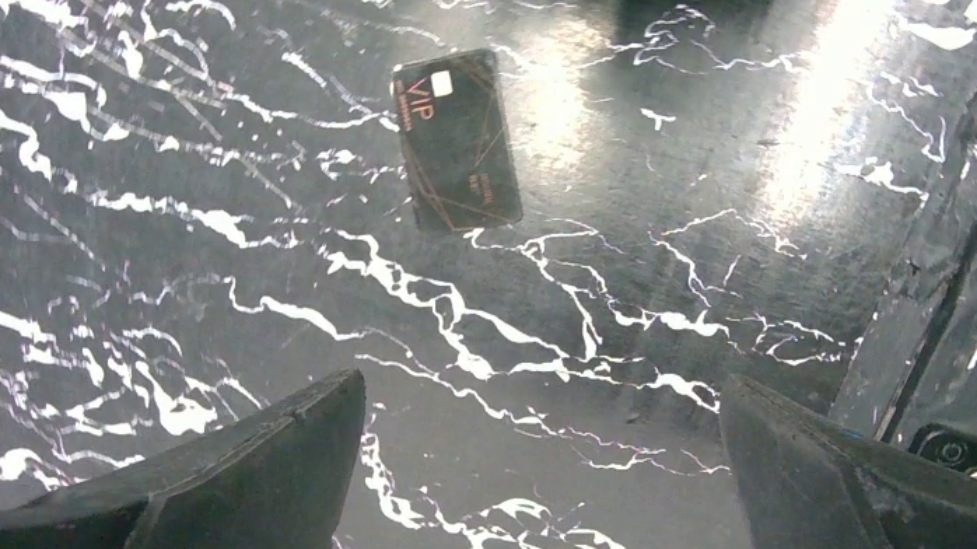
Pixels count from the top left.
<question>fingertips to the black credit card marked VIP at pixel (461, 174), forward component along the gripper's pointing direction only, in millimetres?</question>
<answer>173 millimetres</answer>
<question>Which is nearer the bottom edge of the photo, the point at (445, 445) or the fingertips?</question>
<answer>the point at (445, 445)</answer>
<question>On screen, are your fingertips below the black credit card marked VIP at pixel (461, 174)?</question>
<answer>yes</answer>
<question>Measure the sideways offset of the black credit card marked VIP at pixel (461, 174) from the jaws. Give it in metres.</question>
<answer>0.042 metres left</answer>
